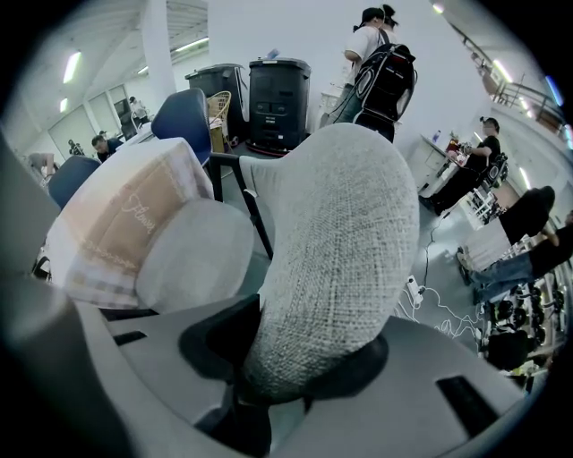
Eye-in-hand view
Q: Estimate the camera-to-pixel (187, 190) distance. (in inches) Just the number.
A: 18.7
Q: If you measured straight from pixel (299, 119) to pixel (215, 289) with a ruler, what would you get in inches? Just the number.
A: 64.1
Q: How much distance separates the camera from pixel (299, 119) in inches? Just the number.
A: 46.3
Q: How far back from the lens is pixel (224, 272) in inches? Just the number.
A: 14.4
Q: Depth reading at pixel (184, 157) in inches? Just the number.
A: 15.6
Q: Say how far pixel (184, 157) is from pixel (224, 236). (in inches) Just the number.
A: 13.1
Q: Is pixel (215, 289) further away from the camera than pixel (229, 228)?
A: No
